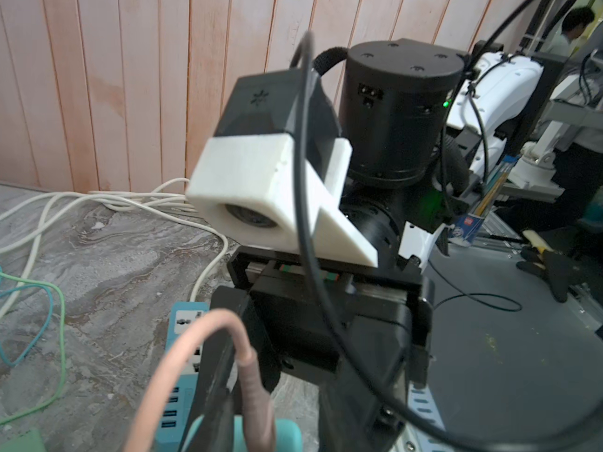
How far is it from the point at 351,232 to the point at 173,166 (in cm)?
58.4

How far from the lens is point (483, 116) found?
0.999ft

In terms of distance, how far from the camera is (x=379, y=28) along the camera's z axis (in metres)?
0.532

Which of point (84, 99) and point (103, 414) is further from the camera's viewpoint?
point (84, 99)

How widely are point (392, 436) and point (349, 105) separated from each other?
0.136 meters

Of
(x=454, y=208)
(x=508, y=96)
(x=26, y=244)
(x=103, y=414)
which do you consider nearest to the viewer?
(x=454, y=208)

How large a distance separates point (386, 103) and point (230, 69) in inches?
18.66

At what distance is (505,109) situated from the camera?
353 mm

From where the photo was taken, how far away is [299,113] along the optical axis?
0.087 meters

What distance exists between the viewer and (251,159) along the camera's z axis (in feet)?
0.289

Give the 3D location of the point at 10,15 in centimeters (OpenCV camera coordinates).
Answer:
(-47.2, -32.1, 46.3)

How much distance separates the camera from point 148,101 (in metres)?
0.553

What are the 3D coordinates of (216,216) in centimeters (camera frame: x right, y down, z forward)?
(-2.9, -0.3, 10.1)

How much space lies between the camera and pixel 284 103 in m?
0.091

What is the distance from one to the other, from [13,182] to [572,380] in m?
1.041

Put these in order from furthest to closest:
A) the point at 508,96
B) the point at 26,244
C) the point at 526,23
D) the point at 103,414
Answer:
the point at 526,23 → the point at 26,244 → the point at 508,96 → the point at 103,414

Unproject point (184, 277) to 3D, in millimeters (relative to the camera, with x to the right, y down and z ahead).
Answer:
(-181, 74, 469)

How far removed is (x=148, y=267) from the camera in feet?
1.532

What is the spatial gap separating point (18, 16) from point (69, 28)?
78mm

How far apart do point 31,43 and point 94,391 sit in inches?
21.21

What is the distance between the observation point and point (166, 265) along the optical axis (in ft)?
1.577

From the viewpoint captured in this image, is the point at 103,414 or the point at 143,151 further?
the point at 143,151
